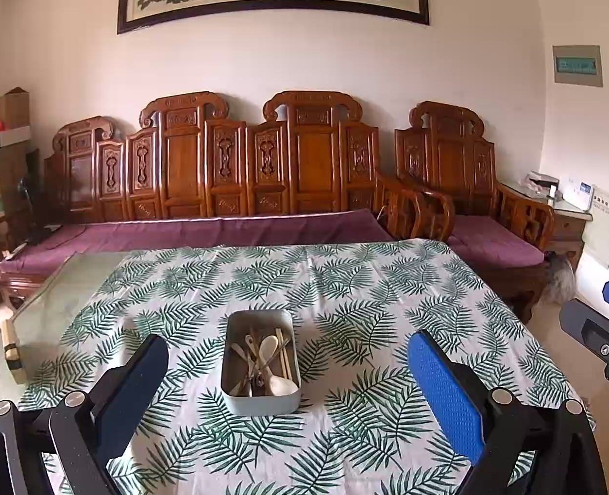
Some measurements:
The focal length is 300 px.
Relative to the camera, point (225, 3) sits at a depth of 1163 mm.
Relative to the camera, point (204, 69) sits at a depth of 1330 mm.
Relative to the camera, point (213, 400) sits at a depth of 424 mm.
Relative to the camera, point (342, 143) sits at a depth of 1484 mm.
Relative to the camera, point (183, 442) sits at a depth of 345 mm.
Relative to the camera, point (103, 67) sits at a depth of 1228 mm.
